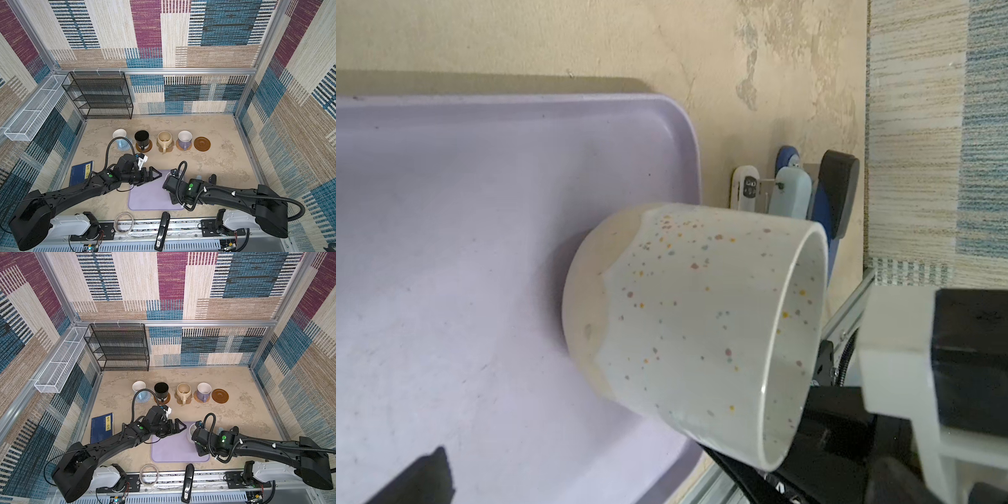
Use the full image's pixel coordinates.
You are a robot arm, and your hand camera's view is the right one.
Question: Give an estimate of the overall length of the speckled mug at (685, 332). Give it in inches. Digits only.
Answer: 4.7

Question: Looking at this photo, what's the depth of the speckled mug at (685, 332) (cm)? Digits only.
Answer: 15.4

